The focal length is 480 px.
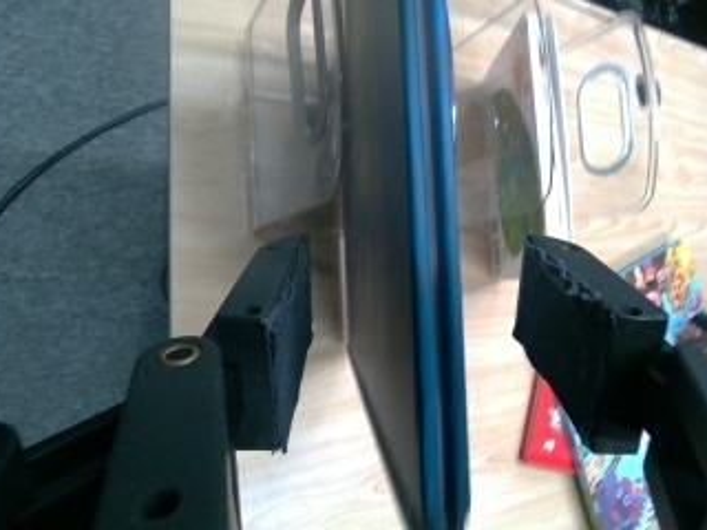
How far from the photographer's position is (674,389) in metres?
0.067

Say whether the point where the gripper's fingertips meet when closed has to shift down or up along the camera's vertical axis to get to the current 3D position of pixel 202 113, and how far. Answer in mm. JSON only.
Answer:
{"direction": "up", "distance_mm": 105}

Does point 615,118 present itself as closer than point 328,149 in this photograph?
No

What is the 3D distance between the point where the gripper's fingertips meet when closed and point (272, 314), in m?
0.043

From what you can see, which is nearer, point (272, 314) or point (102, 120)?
point (272, 314)

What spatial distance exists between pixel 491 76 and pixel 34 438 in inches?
35.05

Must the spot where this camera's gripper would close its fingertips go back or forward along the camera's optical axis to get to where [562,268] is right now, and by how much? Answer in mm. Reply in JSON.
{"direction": "back", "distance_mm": 21}

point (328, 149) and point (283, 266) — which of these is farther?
point (328, 149)

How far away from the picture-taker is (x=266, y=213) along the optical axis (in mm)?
341

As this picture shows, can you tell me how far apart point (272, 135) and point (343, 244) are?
0.094m

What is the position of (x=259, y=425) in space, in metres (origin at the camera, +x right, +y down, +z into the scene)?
(-0.016, 0.027, 0.082)

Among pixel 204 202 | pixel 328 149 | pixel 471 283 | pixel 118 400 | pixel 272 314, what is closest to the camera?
pixel 272 314

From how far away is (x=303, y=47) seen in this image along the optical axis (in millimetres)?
358

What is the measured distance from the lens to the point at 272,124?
34.6 cm

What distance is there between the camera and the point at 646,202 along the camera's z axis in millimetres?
323

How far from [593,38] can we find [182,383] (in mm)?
400

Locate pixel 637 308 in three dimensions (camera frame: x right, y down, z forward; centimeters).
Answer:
(4.5, 0.7, 7.4)

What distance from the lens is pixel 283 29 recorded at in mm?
350

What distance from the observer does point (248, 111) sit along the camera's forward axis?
34.1 cm

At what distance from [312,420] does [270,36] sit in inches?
11.02

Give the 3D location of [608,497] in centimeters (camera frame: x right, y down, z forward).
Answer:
(25.3, 23.1, 46.3)

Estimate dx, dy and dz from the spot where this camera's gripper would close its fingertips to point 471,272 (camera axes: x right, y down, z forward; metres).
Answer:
(0.092, 0.005, 0.316)

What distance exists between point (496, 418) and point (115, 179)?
2.588ft

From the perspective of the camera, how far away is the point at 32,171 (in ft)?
2.740

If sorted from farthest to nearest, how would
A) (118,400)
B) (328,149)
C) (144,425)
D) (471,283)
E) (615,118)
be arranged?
(118,400) → (615,118) → (471,283) → (328,149) → (144,425)

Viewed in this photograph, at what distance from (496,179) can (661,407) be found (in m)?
0.295

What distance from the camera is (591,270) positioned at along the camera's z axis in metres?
0.088
